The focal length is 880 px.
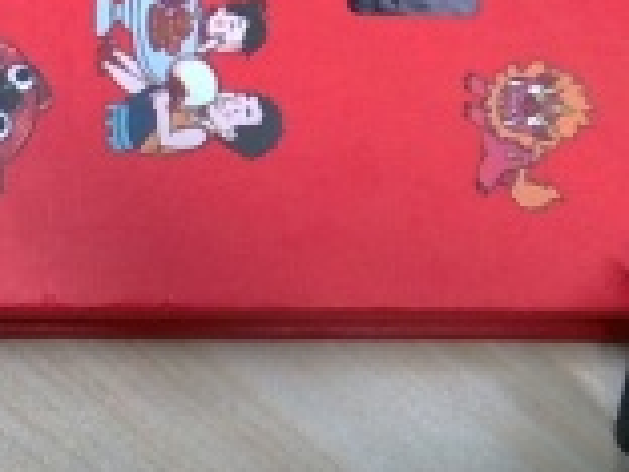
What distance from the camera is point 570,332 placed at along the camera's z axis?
0.099m

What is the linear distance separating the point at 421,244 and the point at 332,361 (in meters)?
0.016

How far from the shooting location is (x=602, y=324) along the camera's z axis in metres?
0.099

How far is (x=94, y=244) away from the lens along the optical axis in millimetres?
86

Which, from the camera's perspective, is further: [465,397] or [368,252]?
[465,397]

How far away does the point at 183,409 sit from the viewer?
0.113 m

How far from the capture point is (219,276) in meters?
0.089

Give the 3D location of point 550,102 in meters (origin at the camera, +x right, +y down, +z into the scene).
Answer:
(0.024, -0.014, 0.101)

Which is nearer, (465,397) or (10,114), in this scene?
(10,114)

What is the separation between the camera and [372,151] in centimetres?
9.5

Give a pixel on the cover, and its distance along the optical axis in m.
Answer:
[159, 18], 0.094 m

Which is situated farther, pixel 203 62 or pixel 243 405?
pixel 243 405

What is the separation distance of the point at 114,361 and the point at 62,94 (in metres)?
0.029

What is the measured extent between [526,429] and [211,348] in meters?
0.043

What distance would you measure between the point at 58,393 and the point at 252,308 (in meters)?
0.022

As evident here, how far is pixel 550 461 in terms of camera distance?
113mm

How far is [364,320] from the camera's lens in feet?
0.307

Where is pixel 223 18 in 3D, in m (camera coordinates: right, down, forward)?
(-0.010, -0.024, 0.095)
